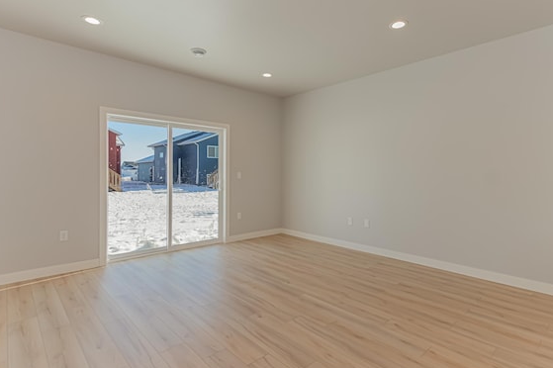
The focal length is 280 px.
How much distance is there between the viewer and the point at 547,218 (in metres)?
2.92

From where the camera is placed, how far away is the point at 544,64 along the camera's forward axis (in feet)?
9.48

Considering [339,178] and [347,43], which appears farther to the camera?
[339,178]

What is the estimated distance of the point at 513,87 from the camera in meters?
3.09

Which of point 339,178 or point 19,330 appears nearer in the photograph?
point 19,330

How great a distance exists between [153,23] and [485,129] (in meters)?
3.98

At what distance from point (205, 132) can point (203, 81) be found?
33.8 inches

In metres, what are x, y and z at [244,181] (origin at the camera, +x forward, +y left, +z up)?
(5.52, 0.60, 0.05)

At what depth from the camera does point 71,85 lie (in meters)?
3.72

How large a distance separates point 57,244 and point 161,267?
1.26 metres

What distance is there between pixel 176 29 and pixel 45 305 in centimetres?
306

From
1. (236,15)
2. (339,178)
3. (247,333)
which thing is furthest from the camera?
(339,178)

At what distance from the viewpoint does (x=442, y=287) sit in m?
3.11

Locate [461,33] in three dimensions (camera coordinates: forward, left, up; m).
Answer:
(3.04, -2.08, 1.70)

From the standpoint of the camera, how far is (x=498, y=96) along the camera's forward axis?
320cm

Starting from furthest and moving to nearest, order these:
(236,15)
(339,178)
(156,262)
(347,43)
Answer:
(339,178), (156,262), (347,43), (236,15)

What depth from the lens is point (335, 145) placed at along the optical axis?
504cm

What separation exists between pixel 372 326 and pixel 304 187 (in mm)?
3496

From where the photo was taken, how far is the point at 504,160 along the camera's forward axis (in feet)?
10.4

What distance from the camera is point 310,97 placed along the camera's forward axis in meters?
5.47

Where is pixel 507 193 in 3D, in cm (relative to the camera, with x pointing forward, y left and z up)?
(317, -270, -11)

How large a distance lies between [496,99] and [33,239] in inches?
226

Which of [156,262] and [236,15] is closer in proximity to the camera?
[236,15]
